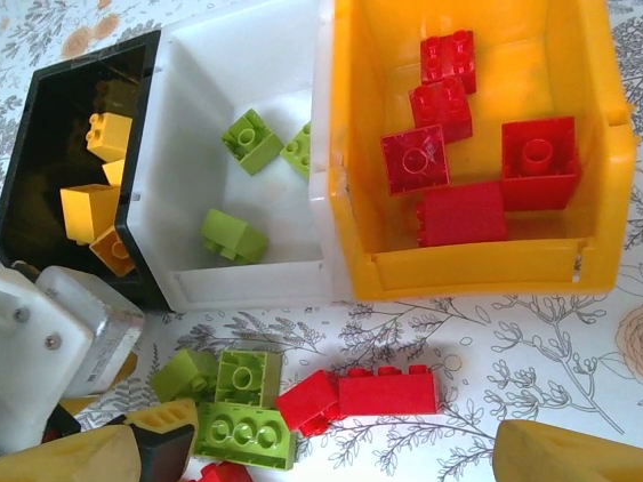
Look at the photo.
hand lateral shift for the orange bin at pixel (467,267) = right by 7.5 centimetres
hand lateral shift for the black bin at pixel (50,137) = left by 19.5 centimetres
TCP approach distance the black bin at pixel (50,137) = 27.8 centimetres
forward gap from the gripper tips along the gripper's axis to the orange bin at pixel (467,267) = 12.4 centimetres
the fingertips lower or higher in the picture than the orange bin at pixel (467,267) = lower
